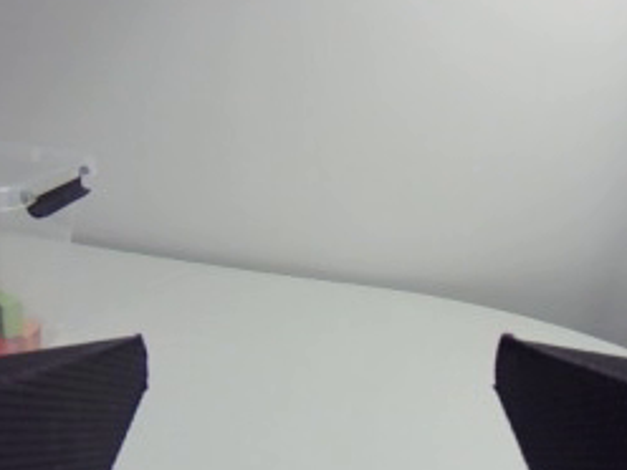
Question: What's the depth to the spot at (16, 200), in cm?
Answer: It's 36.3 cm away.

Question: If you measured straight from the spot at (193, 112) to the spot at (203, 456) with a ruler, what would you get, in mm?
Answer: Somewhere around 498 mm.

